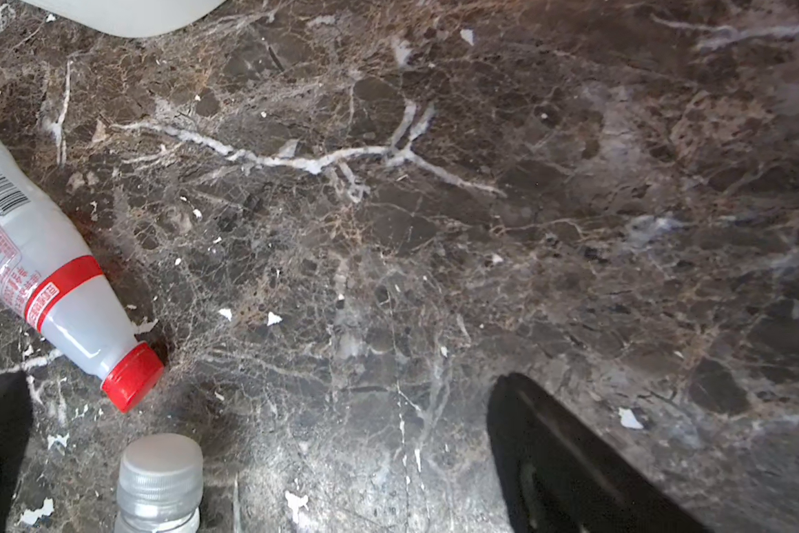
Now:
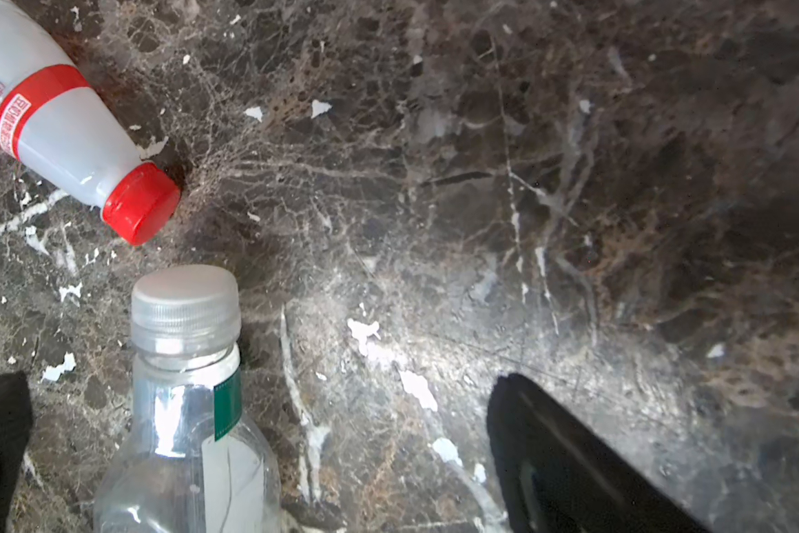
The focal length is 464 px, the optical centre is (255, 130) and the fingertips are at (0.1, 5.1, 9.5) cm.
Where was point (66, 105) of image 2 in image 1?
[86, 292]
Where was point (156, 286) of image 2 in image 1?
[140, 457]
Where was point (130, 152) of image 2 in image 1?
[129, 332]
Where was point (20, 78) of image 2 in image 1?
[53, 269]
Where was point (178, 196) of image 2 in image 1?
[161, 371]
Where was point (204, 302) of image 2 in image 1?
[177, 474]
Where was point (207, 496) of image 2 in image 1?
out of view
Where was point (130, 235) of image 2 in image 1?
[123, 404]
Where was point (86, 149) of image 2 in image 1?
[97, 330]
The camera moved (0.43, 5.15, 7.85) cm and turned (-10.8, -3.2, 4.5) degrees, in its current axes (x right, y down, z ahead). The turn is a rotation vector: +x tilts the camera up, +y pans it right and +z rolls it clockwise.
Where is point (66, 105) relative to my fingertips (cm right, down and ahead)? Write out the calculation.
In image 1: (86, 292)
Lens distortion: small, but non-square pixels can throw off triangulation
Estimated depth ≈ 19.5 cm
Right of the camera = (x - centre x) · depth / focal length = (66 - 255) · 19.5 / 464 = -7.9 cm
Down from the camera = (y - centre y) · depth / focal length = (105 - 130) · 19.5 / 464 = -1.1 cm
From the fingertips = (right, down, depth) - fingertips = (-7.9, -1.1, 19.5) - (0.1, 5.1, 9.5) = (-8.0, -6.2, 10.0) cm
Between the fingers? no
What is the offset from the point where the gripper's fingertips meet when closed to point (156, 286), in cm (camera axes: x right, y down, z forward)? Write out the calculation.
In image 1: (140, 457)
Lens distortion: small, but non-square pixels can throw off triangulation
Estimated depth ≈ 16.7 cm
Right of the camera ≈ -3.6 cm
Down from the camera ≈ 5.2 cm
From the fingertips = (right, down, depth) - fingertips = (-3.6, 5.2, 16.7) - (0.1, 5.1, 9.5) = (-3.7, 0.1, 7.2) cm
Between the fingers? no
